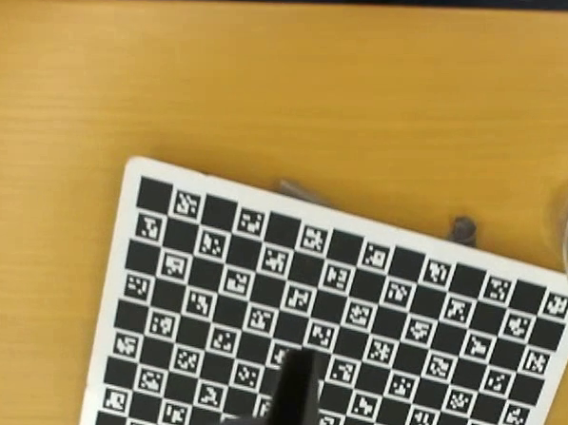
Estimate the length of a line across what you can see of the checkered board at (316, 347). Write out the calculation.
True size ~ 30.2 cm
Opposite edges: (102, 299), (551, 401)
Size in the image = sqrt((551 - 102)**2 + (401 - 299)**2) = 460 px
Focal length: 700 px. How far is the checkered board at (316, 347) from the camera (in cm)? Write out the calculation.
Distance = focal length * true size / size in the image = 700 * 30.2 / 460 = 46.0 cm
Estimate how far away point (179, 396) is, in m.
0.464
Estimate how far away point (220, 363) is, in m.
0.458
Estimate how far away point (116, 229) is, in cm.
43.3
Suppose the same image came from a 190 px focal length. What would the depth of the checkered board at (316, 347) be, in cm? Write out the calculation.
Distance = focal length * true size / size in the image = 190 * 30.2 / 460 = 12.5 cm
